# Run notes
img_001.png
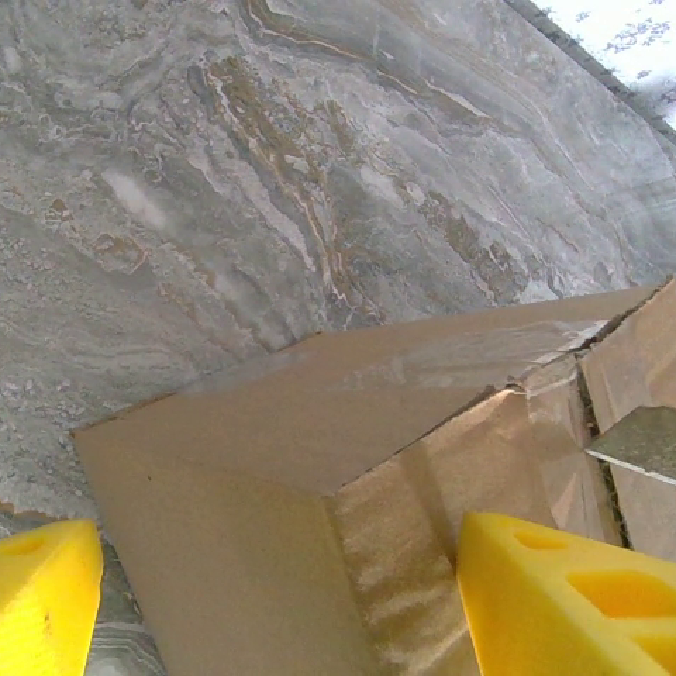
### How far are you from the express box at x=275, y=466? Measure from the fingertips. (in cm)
1.5

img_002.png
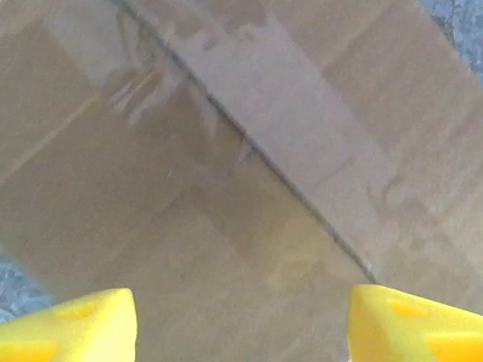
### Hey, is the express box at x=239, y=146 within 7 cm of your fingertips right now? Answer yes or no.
Yes

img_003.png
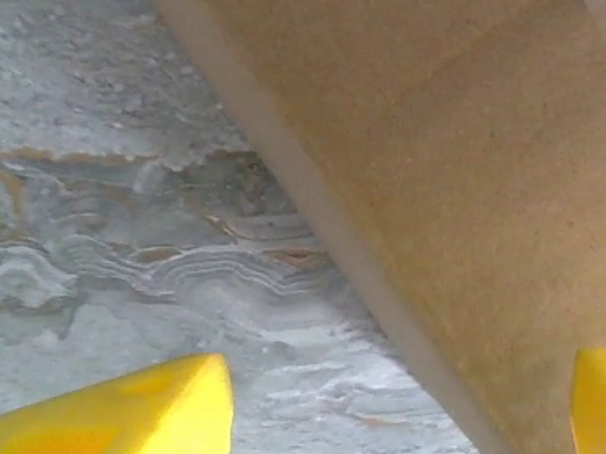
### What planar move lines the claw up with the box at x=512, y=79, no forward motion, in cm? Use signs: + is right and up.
[+1.6, +4.1]

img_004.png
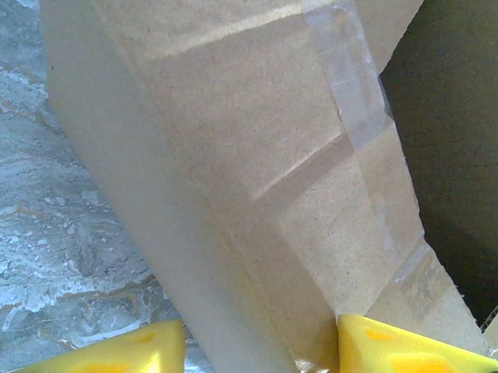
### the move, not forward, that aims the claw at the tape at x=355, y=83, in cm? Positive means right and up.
[+2.6, +5.9]

